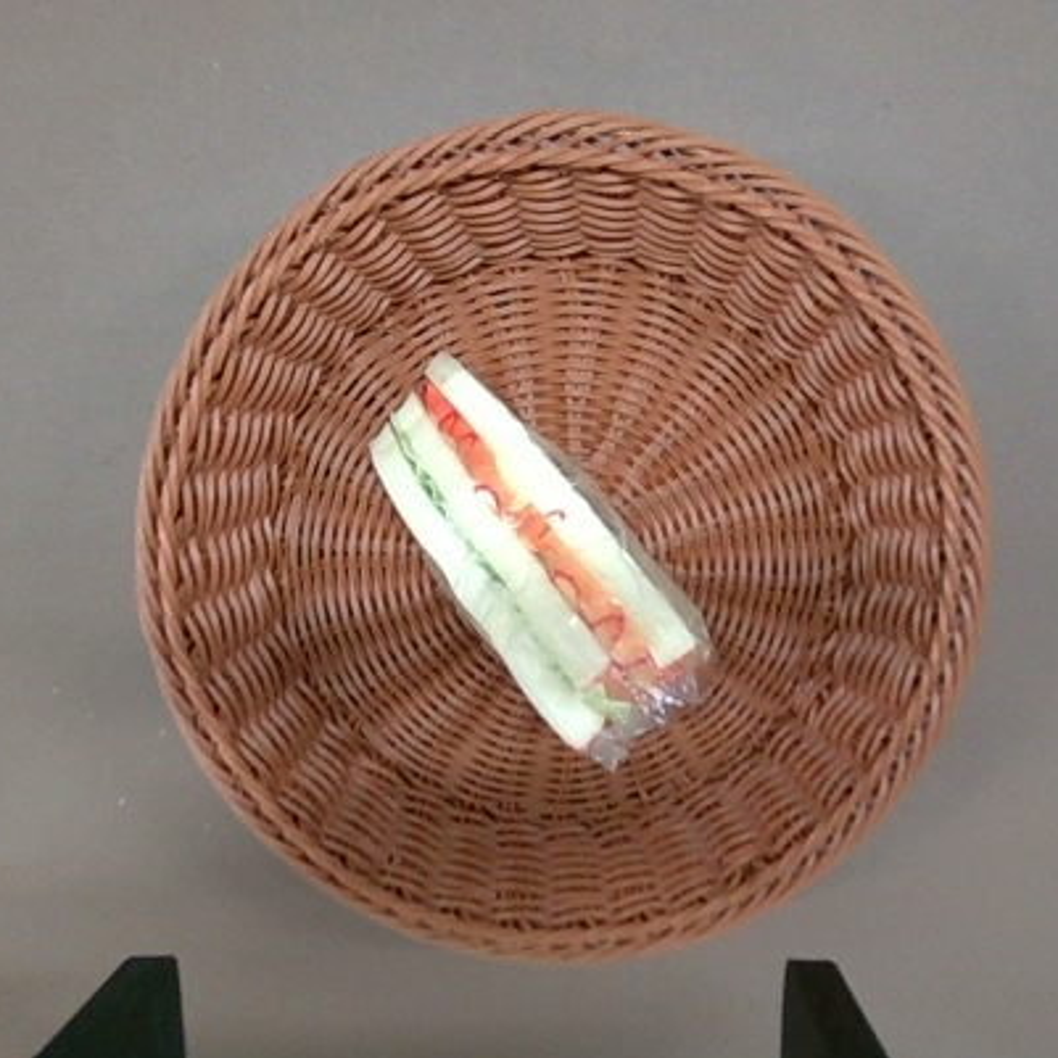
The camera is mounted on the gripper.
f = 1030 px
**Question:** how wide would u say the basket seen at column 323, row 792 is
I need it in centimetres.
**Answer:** 28.7 cm

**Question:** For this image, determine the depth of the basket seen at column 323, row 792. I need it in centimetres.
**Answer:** 38.8 cm

